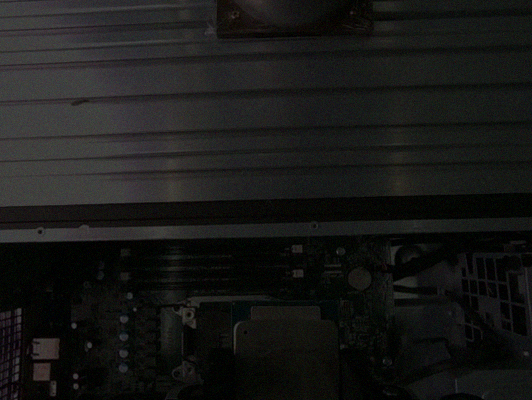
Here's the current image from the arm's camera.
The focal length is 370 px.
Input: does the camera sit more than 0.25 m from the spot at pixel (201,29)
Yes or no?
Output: Yes.
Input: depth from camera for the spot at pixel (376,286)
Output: 0.322 m.
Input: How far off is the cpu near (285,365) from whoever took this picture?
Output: 0.148 m.
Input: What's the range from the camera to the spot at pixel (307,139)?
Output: 0.369 m.
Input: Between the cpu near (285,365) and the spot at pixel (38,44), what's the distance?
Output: 0.415 m.
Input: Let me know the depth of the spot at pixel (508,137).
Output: 0.366 m.
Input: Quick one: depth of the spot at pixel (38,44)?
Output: 0.384 m.
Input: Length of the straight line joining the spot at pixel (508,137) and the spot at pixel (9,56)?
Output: 0.520 m.
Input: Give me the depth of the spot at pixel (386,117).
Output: 0.370 m.
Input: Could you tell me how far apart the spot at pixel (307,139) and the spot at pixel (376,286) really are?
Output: 0.154 m.
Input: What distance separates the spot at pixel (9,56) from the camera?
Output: 0.383 m.
